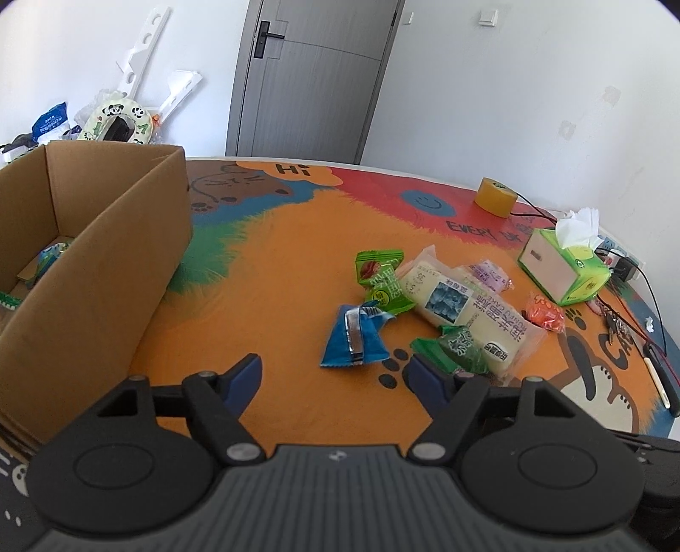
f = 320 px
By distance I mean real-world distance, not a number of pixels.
Query: Pixel (262,478) is how far from pixel (352,249)? Tell me briefly.
Result: Roughly 28.2 centimeters.
Query: How far into the scene is pixel (352,249), counting from the camera? Tell me briefly.
Result: Depth: 32.2 centimeters.
Query: Give me the depth of pixel (139,201). Tell me briefly.
Result: That's 13.9 centimeters.
Query: So how far is pixel (412,502) from pixel (208,120)? Tell me briefly.
Result: About 191.1 centimeters, straight-line.
